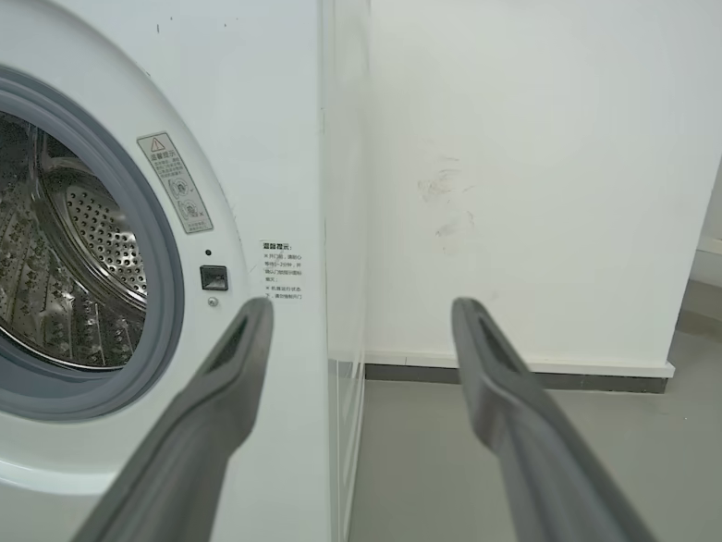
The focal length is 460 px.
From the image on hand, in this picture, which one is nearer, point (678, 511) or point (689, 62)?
point (678, 511)

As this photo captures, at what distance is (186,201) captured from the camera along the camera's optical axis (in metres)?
0.369

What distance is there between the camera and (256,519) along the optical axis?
0.464 m

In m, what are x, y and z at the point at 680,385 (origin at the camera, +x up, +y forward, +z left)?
(-0.278, 1.092, -0.778)

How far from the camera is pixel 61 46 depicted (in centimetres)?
33.2

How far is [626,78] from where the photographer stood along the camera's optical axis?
0.855m

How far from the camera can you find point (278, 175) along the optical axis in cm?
33.6

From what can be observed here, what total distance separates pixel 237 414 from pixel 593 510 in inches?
2.40

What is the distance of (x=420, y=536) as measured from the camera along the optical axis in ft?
2.296

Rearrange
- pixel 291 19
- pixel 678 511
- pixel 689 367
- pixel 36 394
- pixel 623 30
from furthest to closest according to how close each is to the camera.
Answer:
pixel 689 367 > pixel 623 30 > pixel 678 511 > pixel 36 394 > pixel 291 19

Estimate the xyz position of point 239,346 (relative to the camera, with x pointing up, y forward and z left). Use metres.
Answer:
(-0.016, 0.094, 0.025)

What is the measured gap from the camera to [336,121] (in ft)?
1.237

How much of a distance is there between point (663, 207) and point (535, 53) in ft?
1.333

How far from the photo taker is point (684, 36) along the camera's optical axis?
0.820m

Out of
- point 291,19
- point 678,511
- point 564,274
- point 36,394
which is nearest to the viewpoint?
point 291,19

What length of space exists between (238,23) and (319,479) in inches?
15.43

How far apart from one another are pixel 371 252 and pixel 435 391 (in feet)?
1.198

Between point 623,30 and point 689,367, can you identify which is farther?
point 689,367

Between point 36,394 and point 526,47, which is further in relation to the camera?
point 526,47

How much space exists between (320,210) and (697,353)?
1.336 m

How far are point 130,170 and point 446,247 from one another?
2.427 feet

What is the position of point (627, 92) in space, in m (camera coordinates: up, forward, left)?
(0.337, 0.863, -0.501)

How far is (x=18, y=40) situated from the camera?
334 millimetres
